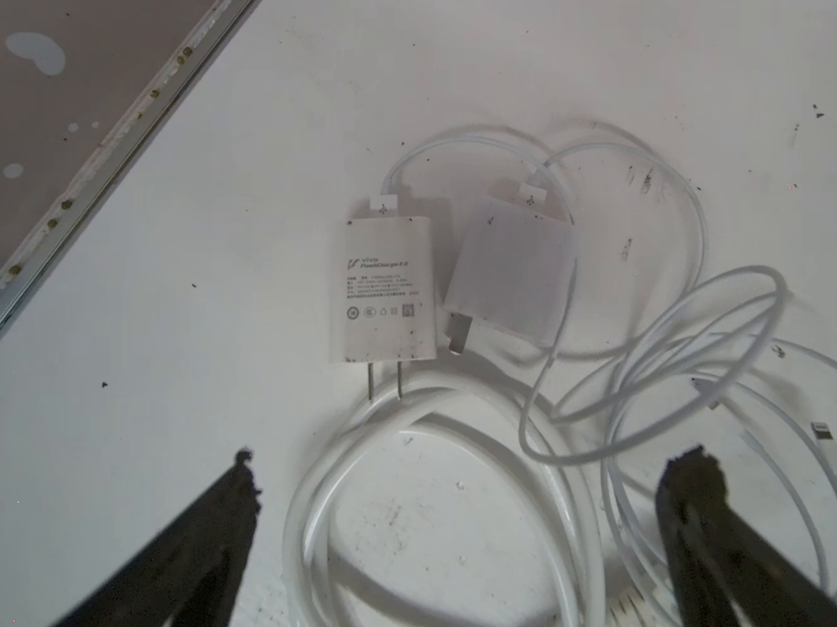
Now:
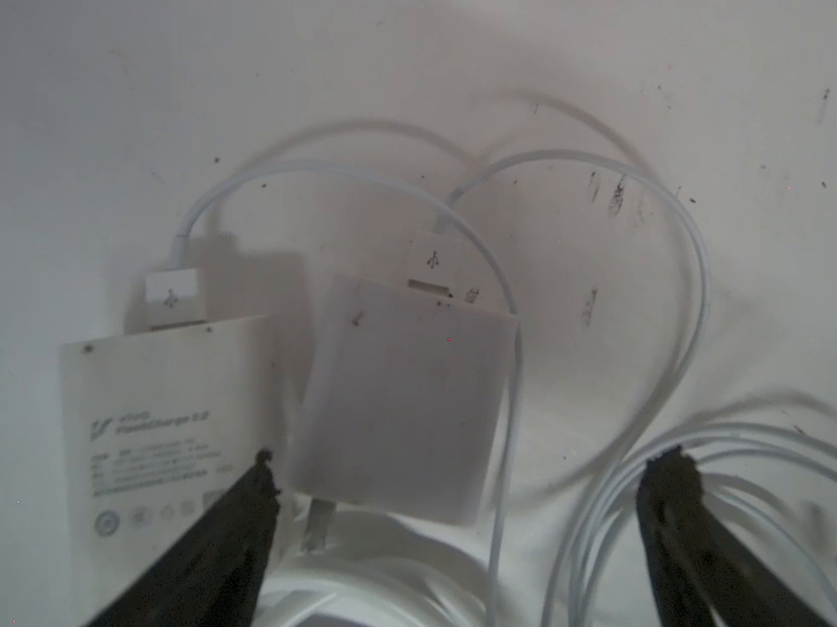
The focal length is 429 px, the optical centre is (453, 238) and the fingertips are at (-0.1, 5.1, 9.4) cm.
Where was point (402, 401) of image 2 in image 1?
[512, 267]
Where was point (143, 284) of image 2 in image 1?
[367, 200]
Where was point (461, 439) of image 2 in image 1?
[544, 291]
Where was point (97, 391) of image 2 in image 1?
[352, 244]
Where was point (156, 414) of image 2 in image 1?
[381, 260]
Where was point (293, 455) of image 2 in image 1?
[451, 290]
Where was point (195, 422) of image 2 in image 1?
[400, 266]
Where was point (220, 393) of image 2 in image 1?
[413, 253]
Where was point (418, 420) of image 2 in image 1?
[521, 278]
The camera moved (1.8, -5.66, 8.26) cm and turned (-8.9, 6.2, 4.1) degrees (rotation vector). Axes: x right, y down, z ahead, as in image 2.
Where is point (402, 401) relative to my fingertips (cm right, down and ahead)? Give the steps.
Same point in image 1: (512, 267)
Lens distortion: small
With the camera's turn undone = (512, 267) rotated by (8.9, -6.2, -4.1) degrees = (465, 198)
Shift in y = 198 - 401 = -203 px
Pixels from centre = 198 - 238 = -40 px
Depth = (focal length * move down - pixels from centre * move ahead) / shift = (429 * (-5.66) - (-40) * 8.26) / (-203) = (-2428.14 - (-330.4)) / (-203) = -2097.74 / (-203) = 10.3 cm
Right of the camera ~ -1.2 cm
Down from the camera ~ 3.7 cm
Offset = (right, down, depth) - fingertips = (-1.2, 3.7, 10.3) - (-0.1, 5.1, 9.4) = (-1.1, -1.4, 0.9) cm
Would closing now pinch that exact spot? maybe
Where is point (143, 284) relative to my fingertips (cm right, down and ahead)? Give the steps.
Same point in image 1: (367, 200)
Lens distortion: small
With the camera's turn undone = (367, 200) rotated by (8.9, -6.2, -4.1) degrees = (309, 138)
Shift in x = 309 - 143 = 166 px
Pixels from centre = 309 - 453 = -144 px
Depth = (focal length * move right - pixels from centre * move ahead) / shift = (429 * 1.8 - (-144) * 8.26) / 166 = (772.2 - (-1189.44)) / 166 = 1961.64 / 166 = 11.8 cm
Right of the camera = (x - centre x) * depth / focal length = (143 - 453) * 11.8 / 429 = -8.5 cm
Down from the camera = (y - centre y) * depth / focal length = (284 - 238) * 11.8 / 429 = 1.3 cm
Offset = (right, down, depth) - fingertips = (-8.5, 1.3, 11.8) - (-0.1, 5.1, 9.4) = (-8.4, -3.8, 2.4) cm
Would closing now pinch that exact spot? no
